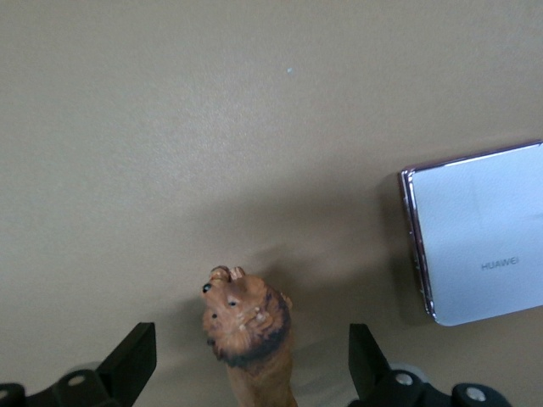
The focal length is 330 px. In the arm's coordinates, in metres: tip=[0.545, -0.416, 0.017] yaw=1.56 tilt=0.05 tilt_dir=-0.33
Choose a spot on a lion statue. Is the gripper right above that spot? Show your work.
Lion statue: pixel (248, 326)
Going straight down, the gripper lands at: (253, 331)
Error right in the picture ≈ 0.002 m
Error up in the picture ≈ 0.022 m
Picture right, in the arm's axes = (cos(yaw), sin(yaw)) = (cos(1.56), sin(1.56)) = (0.011, 1.000)
Picture up, in the arm's axes = (-sin(yaw), cos(yaw)) = (-1.000, 0.011)
Move = error right · picture right + error up · picture up = 0.002 · (0.011, 1.000) + 0.022 · (-1.000, 0.011) = (-0.022, 0.002) m
Goal = tip + move = (0.545, -0.416) + (-0.022, 0.002) = (0.523, -0.414) m
Length of the move = √((-0.022)² + 0.002²) = 0.022 m
Lined up (within 0.02 m)? 0.022 ≥ 0.02, so no
